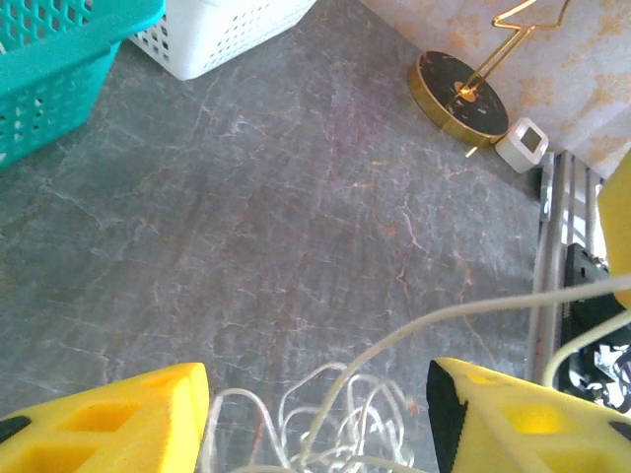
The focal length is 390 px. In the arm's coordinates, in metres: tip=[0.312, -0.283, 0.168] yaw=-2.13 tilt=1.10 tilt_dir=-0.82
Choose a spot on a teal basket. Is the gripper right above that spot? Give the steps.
Teal basket: pixel (60, 43)
Spot straight below the gripper: (194, 441)
Gap right in the image ≈ -0.102 m
Gap up in the image ≈ 0.140 m
Image right, in the arm's axes = (cos(yaw), sin(yaw)) = (cos(-2.13), sin(-2.13)) = (-0.531, -0.848)
Image up, in the arm's axes = (-sin(yaw), cos(yaw)) = (0.848, -0.531)
Move = gap right × image right + gap up × image up = -0.102 × (-0.531, -0.848) + 0.140 × (0.848, -0.531) = (0.173, 0.012) m
New position = tip + move = (0.312, -0.283) + (0.173, 0.012) = (0.485, -0.271) m
Distance to move = √(0.173² + 0.012²) = 0.173 m
Lined up (within 0.02 m)? 0.173 ≥ 0.02, so no
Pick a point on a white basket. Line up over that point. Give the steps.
White basket: pixel (200, 34)
Spot straight below the gripper: (194, 441)
Gap right in the image ≈ -0.050 m
Gap up in the image ≈ 0.246 m
Image right, in the arm's axes = (cos(yaw), sin(yaw)) = (cos(-2.13), sin(-2.13)) = (-0.531, -0.848)
Image up, in the arm's axes = (-sin(yaw), cos(yaw)) = (0.848, -0.531)
Move = gap right × image right + gap up × image up = -0.050 × (-0.531, -0.848) + 0.246 × (0.848, -0.531) = (0.235, -0.088) m
New position = tip + move = (0.312, -0.283) + (0.235, -0.088) = (0.547, -0.371) m
Distance to move = √(0.235² + (-0.088)²) = 0.251 m
Lined up already (within 0.02 m)? 0.251 ≥ 0.02, so no
